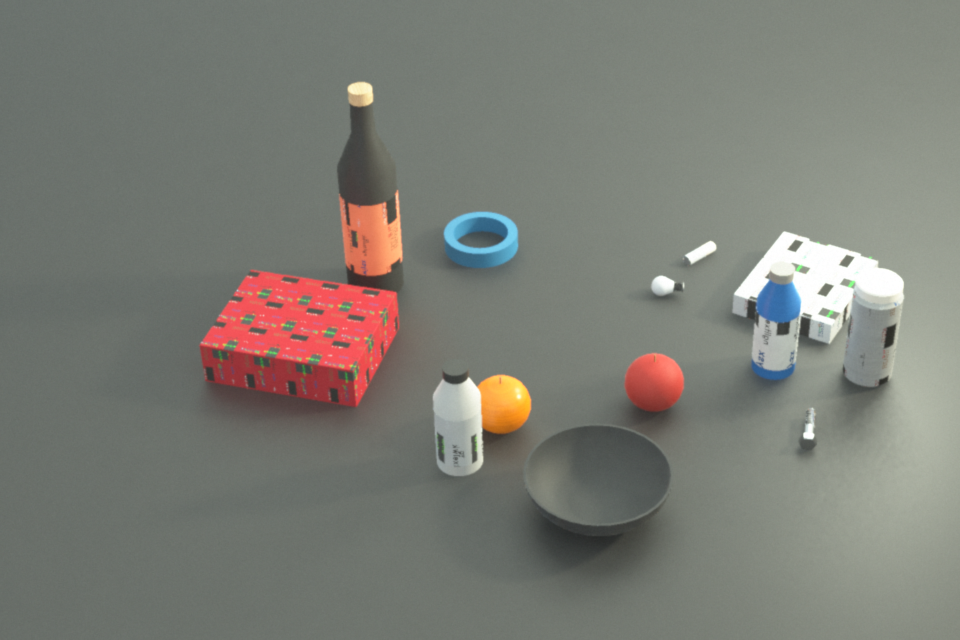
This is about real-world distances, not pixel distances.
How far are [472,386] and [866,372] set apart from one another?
50.1 cm

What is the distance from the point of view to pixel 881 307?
2.038 meters

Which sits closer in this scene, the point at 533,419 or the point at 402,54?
the point at 533,419

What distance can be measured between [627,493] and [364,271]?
0.508 metres

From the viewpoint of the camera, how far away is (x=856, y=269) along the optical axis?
226.0 cm

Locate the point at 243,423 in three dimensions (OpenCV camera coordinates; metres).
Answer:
(-0.289, 0.127, 2.098)

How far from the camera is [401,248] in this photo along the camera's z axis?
2.286m

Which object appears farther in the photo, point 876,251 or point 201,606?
point 876,251

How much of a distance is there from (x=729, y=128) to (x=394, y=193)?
64.3 cm

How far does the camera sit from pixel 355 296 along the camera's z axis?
220.0cm

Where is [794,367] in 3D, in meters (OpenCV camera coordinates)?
(0.393, 0.059, 2.143)

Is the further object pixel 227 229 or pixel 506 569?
pixel 227 229

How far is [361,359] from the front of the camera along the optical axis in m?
2.106

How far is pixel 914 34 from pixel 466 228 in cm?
91.7

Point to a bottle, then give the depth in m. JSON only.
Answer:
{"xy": [369, 201], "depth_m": 2.196}

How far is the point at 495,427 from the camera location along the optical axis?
203.9 centimetres

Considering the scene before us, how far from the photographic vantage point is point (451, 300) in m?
2.285

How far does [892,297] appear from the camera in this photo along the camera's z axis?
203.2 cm
